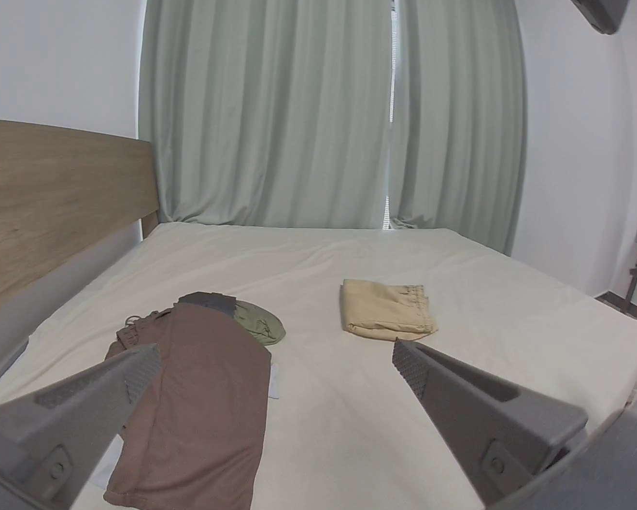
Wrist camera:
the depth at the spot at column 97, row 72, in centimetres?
58.3 centimetres
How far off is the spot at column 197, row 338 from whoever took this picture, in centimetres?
41.9 centimetres
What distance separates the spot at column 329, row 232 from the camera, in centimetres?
145.7 centimetres
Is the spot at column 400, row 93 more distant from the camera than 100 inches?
no
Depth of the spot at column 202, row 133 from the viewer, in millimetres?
1188 millimetres
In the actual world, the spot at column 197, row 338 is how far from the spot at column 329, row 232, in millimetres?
1112 millimetres
